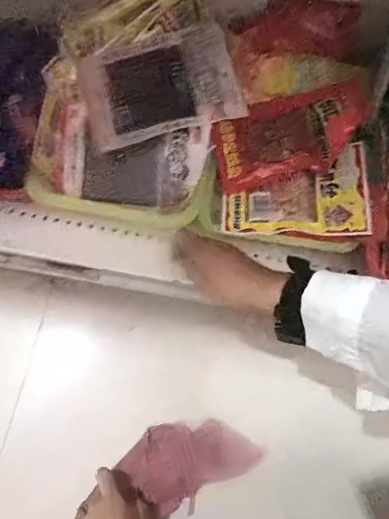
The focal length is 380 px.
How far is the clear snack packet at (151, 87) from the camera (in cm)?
44.3
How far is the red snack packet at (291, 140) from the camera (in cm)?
42.8
